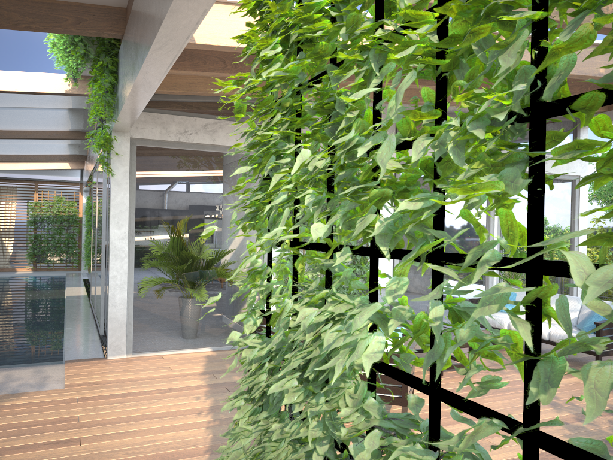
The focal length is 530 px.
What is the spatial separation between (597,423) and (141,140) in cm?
558

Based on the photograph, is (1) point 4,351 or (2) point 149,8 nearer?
(2) point 149,8

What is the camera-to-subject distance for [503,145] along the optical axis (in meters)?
0.74

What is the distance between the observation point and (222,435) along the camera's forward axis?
1671 millimetres

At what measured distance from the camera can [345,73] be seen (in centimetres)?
109

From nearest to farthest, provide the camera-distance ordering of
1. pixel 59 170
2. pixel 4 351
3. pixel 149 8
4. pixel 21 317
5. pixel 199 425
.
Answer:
1. pixel 149 8
2. pixel 199 425
3. pixel 4 351
4. pixel 21 317
5. pixel 59 170

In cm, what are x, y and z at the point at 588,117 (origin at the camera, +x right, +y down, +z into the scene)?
(34, -13, 64)

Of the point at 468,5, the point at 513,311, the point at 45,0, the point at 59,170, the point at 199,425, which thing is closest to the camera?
the point at 513,311

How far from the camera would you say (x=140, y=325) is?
256 inches

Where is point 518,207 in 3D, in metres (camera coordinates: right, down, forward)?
(3.60, -0.38, 9.03)

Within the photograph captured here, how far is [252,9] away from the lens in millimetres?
1573

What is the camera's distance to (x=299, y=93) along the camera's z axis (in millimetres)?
1417

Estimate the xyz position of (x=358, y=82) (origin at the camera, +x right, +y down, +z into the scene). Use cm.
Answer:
(10, -29, 104)

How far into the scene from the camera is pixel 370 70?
107 centimetres

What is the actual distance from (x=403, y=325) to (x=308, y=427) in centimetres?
39

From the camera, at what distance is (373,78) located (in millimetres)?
1033

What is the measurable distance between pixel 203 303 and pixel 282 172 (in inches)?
227

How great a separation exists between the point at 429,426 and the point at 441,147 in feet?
1.51

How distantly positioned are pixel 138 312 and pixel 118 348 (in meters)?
0.48

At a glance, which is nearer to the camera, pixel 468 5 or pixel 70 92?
pixel 468 5

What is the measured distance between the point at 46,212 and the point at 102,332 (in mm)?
11982

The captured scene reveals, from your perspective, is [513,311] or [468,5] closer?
[513,311]

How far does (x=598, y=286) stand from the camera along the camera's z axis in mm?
436
